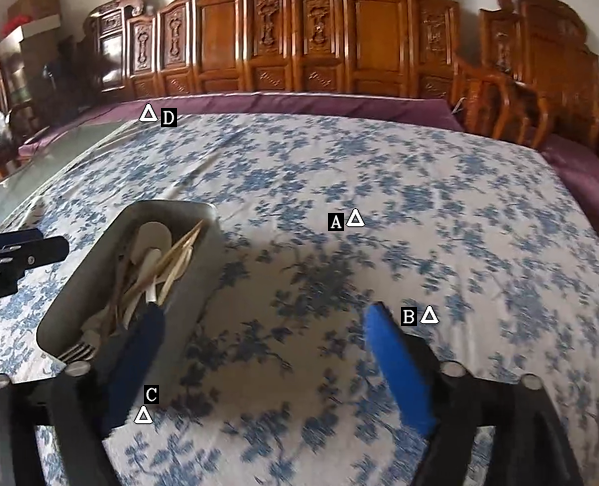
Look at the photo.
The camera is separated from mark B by 10.4 in.
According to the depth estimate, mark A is 14.6 in from the camera.
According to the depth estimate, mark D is 44.5 in from the camera.
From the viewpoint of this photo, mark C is 7.6 in away.
